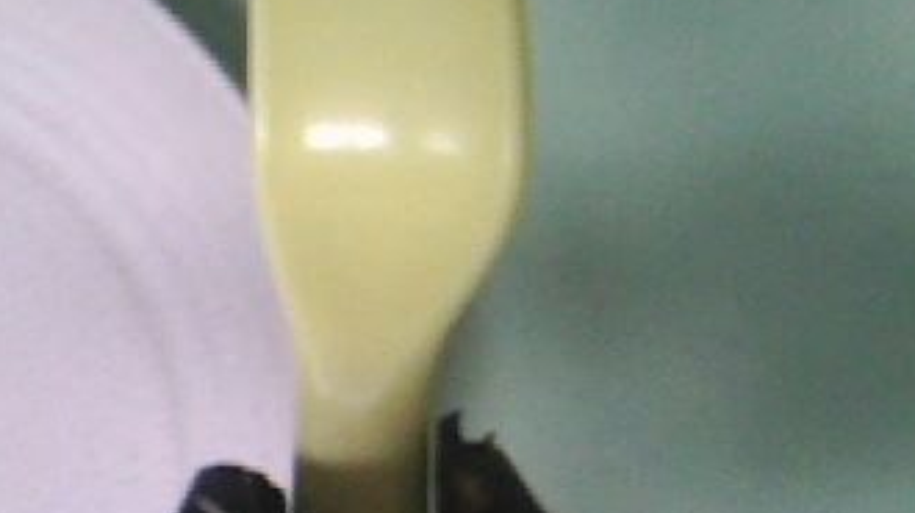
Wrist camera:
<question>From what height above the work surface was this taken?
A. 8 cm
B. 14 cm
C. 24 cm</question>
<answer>C</answer>
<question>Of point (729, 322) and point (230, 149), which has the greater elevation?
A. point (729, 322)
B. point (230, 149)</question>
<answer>B</answer>
